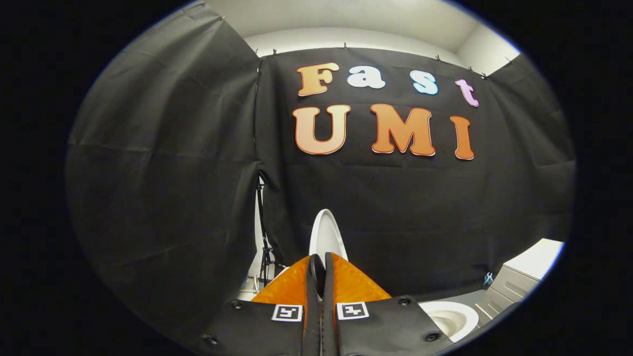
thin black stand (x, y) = column 263, row 242
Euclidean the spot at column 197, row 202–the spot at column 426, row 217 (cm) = 119.9
